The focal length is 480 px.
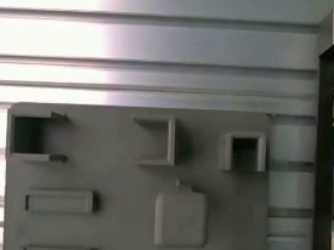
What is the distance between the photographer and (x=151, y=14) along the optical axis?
42.0cm

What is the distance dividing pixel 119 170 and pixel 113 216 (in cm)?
3.9

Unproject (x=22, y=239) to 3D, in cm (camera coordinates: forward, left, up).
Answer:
(40.5, 11.9, -9.5)

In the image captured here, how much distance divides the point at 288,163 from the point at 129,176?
0.136 m

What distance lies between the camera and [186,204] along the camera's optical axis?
0.857 feet

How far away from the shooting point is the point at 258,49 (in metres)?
0.413

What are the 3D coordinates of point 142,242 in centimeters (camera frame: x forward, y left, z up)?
(40.1, 2.0, -9.8)

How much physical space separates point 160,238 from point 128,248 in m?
0.148

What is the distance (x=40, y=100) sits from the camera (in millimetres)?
421

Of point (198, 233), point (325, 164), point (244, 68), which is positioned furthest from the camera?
point (244, 68)

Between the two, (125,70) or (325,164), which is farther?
(125,70)

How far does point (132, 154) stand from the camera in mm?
405

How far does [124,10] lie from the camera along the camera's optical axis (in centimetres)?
42.1

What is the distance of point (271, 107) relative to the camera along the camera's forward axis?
40.9 centimetres

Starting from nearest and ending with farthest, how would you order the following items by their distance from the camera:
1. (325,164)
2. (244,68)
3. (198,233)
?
(198,233)
(325,164)
(244,68)

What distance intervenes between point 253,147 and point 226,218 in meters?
0.064

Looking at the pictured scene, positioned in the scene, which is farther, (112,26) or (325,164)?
(112,26)

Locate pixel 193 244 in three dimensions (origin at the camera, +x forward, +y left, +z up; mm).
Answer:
(260, -15, -65)

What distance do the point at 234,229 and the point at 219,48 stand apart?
15.5 centimetres

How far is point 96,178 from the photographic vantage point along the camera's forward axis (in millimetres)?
406

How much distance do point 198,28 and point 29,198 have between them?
0.652ft

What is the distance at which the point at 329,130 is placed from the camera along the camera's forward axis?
38.5 centimetres
